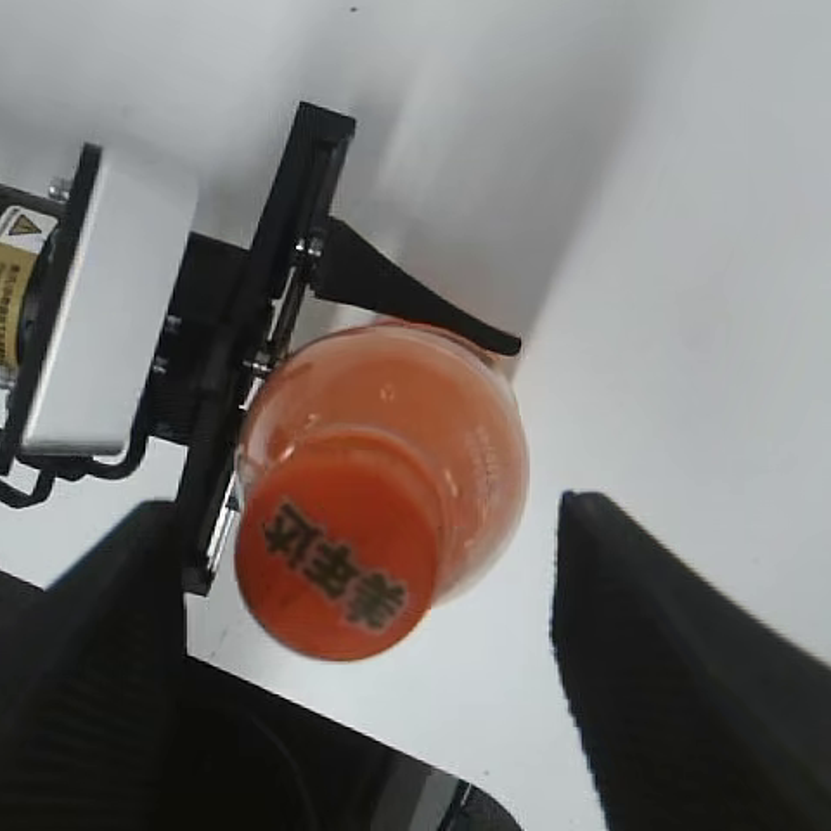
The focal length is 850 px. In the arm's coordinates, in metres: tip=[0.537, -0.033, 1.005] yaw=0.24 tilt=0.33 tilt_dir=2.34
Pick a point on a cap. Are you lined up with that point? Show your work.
Cap: pixel (343, 551)
Where the gripper would land: (371, 561)
Offset right in the picture ≈ -0.003 m
Offset up in the picture ≈ 0.003 m
Picture right, in the arm's axes = (cos(yaw), sin(yaw)) = (cos(0.24), sin(0.24)) = (0.971, 0.238)
Picture up, in the arm's axes = (-sin(yaw), cos(yaw)) = (-0.238, 0.971)
Move = offset right · picture right + offset up · picture up = -0.003 · (0.971, 0.238) + 0.003 · (-0.238, 0.971) = (-0.004, 0.002) m
Goal = tip + move = (0.537, -0.033) + (-0.004, 0.002) = (0.533, -0.031) m
Distance to move = √((-0.004)² + 0.002²) = 0.004 m
Lined up (within 0.02 m)? 0.004 < 0.02, so yes
